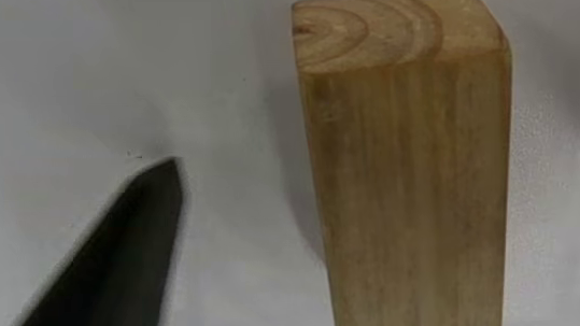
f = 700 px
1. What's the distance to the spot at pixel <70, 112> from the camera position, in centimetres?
12.8 centimetres
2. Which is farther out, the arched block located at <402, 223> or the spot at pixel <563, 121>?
the spot at pixel <563, 121>
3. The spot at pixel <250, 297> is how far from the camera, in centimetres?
15.2 centimetres
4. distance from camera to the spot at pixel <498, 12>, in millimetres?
119 millimetres
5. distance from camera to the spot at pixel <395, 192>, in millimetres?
99 millimetres
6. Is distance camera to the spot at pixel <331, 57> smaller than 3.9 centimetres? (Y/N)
N
